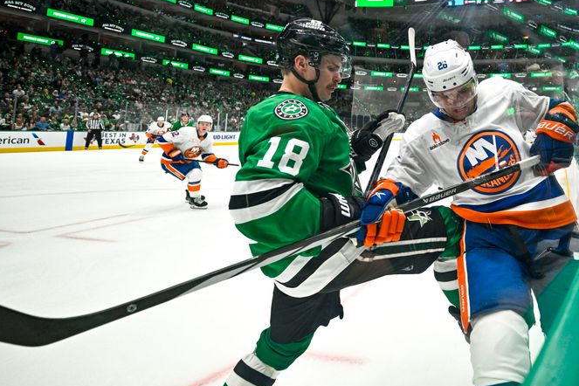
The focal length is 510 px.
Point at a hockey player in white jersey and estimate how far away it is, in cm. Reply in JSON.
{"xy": [491, 205], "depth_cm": 204.0}
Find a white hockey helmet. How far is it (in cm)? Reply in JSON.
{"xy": [450, 79], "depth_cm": 204.7}
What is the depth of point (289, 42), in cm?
199.8
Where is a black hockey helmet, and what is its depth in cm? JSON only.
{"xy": [312, 44], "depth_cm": 197.8}
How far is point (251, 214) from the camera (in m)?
1.622
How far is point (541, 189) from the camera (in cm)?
198.3
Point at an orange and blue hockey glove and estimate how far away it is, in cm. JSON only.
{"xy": [555, 138], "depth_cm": 191.8}
